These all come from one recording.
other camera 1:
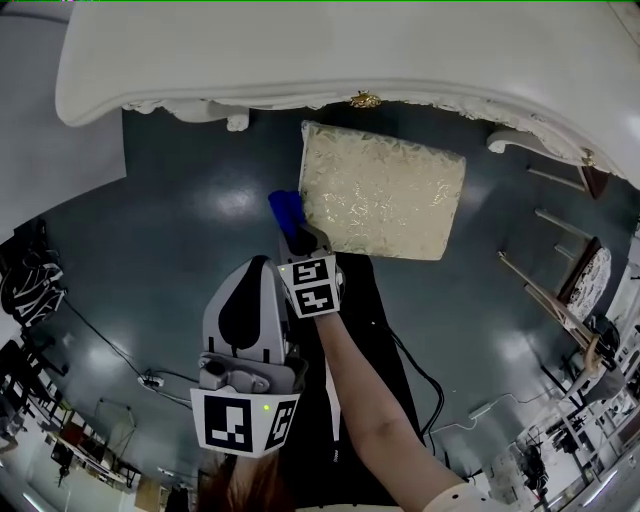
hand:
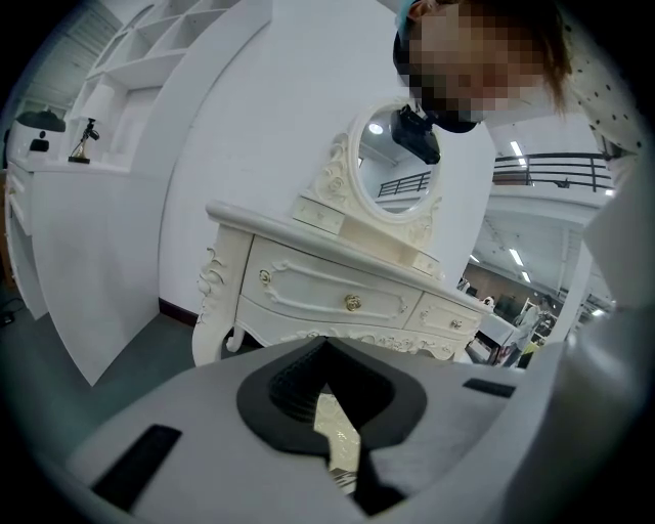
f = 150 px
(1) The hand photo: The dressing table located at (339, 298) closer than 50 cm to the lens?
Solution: yes
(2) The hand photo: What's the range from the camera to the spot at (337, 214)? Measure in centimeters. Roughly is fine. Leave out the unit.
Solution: 51
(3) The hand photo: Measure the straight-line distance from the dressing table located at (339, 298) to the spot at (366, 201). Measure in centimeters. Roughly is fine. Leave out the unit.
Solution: 50
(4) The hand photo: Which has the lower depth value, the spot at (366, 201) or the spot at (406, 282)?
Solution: spot at (406, 282)
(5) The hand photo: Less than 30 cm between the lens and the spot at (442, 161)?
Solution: no
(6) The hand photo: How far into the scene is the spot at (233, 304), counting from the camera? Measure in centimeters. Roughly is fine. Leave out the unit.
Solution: 27
